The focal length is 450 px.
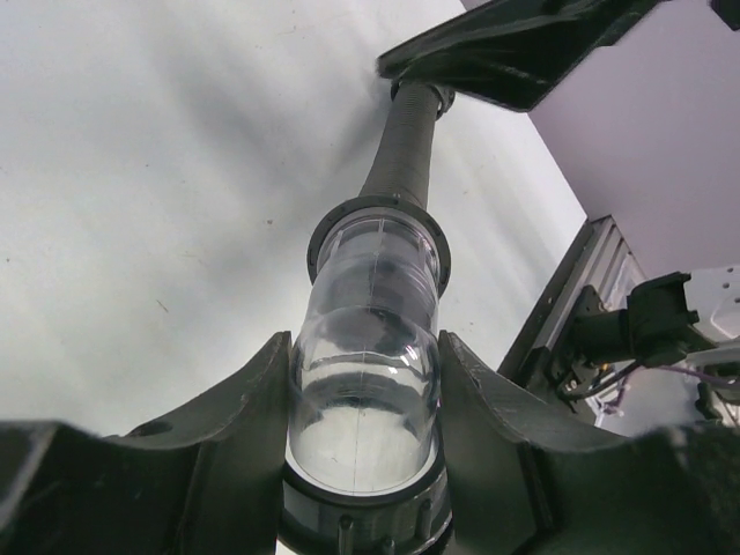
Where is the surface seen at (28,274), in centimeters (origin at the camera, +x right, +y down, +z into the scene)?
(-18.7, -0.4, 24.1)

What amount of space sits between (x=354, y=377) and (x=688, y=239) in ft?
2.670

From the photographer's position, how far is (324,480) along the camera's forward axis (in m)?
0.122

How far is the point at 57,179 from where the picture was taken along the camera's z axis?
10.36 inches

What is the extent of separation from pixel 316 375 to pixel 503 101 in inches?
6.85

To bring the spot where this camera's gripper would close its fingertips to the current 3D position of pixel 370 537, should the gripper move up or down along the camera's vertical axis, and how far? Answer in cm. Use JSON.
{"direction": "down", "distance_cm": 5.2}

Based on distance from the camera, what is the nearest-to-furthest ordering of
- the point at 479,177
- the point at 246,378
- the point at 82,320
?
the point at 246,378 < the point at 82,320 < the point at 479,177

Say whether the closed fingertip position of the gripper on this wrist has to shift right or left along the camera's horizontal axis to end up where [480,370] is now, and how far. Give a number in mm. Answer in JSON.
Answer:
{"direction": "right", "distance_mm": 28}

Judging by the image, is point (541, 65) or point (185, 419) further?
point (541, 65)

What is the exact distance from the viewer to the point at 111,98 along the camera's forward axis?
29.7cm

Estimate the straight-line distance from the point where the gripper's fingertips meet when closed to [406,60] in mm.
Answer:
133

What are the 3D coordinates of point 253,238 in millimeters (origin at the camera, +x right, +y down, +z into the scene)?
(-89, -32, 335)

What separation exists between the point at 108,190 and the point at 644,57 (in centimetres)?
71.9

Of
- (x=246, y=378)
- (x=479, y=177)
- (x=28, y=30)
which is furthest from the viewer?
(x=479, y=177)

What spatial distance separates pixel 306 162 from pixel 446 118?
0.787 ft

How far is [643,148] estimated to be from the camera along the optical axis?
70.8 centimetres

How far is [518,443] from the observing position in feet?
0.221

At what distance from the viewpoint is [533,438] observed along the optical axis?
0.225ft

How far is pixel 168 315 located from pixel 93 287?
44 millimetres

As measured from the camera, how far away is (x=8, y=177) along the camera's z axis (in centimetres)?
24.8

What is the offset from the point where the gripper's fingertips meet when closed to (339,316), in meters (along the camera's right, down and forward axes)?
(-0.009, -0.007, -0.008)

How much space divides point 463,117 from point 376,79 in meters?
0.144

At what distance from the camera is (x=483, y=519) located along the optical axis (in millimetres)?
86

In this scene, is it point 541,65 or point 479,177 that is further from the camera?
point 479,177

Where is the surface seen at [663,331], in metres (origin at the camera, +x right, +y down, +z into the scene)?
(0.303, 0.052, 0.470)

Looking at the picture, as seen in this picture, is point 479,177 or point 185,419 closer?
point 185,419

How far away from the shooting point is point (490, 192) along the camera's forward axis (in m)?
0.564
